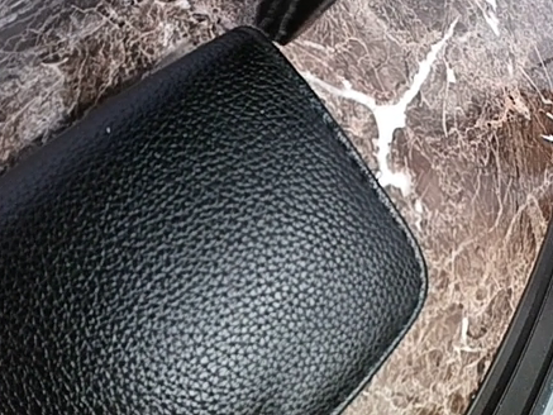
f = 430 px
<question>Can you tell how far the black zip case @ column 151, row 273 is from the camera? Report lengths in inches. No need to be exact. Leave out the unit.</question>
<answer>4</answer>
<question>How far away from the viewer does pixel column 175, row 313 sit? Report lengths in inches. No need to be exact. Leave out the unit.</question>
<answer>4</answer>
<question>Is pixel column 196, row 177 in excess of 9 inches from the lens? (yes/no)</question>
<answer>no</answer>
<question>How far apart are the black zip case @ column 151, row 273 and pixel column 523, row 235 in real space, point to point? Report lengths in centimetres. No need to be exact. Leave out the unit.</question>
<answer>19</answer>
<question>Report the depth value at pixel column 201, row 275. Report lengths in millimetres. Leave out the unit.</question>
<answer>95</answer>
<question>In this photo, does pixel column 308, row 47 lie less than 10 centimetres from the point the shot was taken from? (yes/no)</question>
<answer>no</answer>
